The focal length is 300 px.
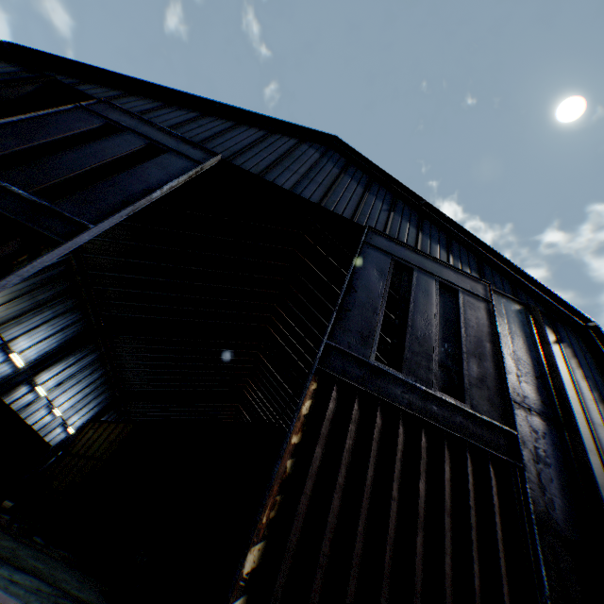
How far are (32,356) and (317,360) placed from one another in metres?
22.9

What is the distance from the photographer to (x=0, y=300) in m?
16.1

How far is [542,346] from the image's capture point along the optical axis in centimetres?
890

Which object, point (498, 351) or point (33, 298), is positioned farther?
point (33, 298)

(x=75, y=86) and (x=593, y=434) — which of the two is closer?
(x=593, y=434)

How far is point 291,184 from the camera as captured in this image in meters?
11.1

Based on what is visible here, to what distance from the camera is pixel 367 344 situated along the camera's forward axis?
693cm

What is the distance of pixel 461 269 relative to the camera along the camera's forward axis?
1030cm

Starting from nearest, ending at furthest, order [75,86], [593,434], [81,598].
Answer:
1. [81,598]
2. [593,434]
3. [75,86]

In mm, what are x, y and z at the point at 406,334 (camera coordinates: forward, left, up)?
(7520, -2597, -811)

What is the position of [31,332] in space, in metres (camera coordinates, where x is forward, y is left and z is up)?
(18.81, 16.84, -1.91)

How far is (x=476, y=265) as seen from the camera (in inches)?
445

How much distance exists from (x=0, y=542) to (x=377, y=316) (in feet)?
31.5

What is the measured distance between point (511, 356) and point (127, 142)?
13033 millimetres

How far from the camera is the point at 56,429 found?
26.8m

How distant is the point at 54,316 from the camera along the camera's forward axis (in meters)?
19.5

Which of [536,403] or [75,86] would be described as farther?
[75,86]

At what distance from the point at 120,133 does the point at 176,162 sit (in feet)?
6.87

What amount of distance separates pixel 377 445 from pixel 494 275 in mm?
8975

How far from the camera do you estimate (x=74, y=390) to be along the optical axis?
25562mm

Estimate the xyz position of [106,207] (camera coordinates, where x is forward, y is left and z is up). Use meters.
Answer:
(7.30, 4.73, 2.29)

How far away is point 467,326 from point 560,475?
12.3 ft

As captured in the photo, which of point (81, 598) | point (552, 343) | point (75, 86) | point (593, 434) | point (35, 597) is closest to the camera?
point (35, 597)
